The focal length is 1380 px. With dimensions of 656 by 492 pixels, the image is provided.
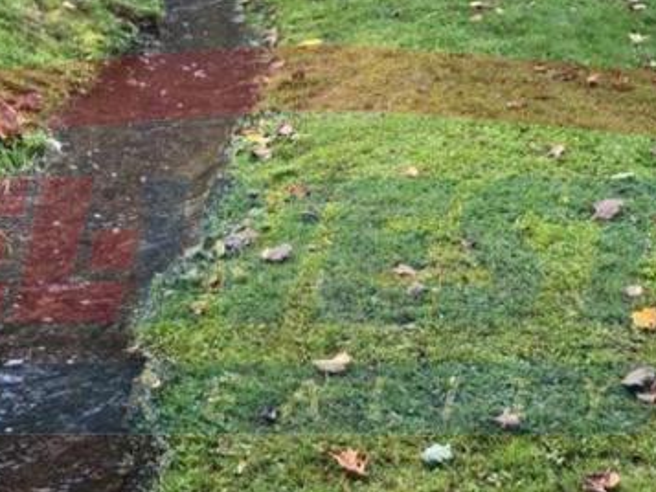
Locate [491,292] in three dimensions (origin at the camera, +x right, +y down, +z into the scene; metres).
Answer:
(0.76, 0.22, 6.42)

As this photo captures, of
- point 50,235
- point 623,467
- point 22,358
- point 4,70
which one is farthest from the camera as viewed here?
point 4,70

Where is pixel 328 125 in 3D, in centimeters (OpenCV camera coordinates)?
(0, -74, 850)

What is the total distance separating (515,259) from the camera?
6.68 m

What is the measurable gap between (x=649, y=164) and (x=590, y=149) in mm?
365

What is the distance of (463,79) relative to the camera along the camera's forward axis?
29.9ft

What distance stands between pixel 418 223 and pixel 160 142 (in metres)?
2.39

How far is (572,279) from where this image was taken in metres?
6.46

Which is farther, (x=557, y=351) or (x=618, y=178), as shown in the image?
(x=618, y=178)

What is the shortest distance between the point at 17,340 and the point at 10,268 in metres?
0.80

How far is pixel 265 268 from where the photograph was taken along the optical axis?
22.3 feet

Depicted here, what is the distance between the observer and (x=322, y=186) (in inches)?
301

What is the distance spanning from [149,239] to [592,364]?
2.78 metres

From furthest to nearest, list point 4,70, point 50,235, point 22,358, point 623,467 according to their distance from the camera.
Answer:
point 4,70 > point 50,235 > point 22,358 > point 623,467

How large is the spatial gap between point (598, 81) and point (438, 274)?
9.62 feet

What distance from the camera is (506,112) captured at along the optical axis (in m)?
8.52

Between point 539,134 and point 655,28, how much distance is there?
2.36 meters

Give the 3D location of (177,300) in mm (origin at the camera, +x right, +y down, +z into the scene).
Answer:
(-731, 263, 6684)

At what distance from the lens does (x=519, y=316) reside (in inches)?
244

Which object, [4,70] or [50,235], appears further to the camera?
[4,70]

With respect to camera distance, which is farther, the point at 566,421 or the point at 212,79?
the point at 212,79

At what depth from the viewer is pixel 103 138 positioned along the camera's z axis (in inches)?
353

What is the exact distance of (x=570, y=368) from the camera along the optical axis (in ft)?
18.9
